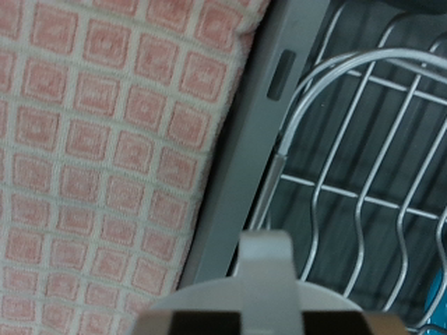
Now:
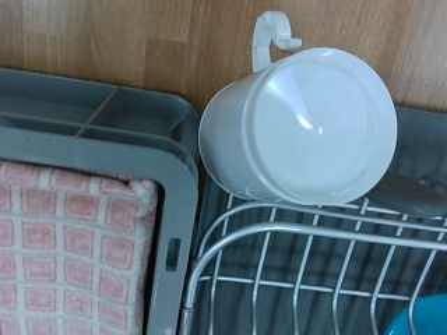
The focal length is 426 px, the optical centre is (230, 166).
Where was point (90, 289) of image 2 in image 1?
[155, 130]
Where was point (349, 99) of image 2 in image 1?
out of view
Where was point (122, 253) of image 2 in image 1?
[209, 77]
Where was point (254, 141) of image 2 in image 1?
out of view
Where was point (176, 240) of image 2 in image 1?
[290, 55]
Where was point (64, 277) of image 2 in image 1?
[125, 112]
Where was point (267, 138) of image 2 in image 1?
out of view
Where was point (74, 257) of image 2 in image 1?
[144, 83]
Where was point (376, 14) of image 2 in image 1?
out of view
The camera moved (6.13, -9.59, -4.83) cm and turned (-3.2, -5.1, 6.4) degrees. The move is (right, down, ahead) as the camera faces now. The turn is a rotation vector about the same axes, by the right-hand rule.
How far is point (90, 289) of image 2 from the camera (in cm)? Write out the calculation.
In image 1: (155, 130)
Lens distortion: small
Without the rotation = (155, 130) rotated by (3.2, 5.1, -6.4) degrees = (188, 113)
Parallax in y = 113 - 289 = -176 px
Pixels from centre = 113 - 166 = -53 px
Depth = (focal length × move down - pixels from centre × move ahead) / parallax = (426 × (-9.59) - (-53) × (-4.83)) / (-176) = (-4085.34 - 255.99) / (-176) = -4341.33 / (-176) = 24.7 cm
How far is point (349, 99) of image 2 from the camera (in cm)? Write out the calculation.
In image 1: out of view, so can't triangulate
Depth by eye ≈ 18.1 cm
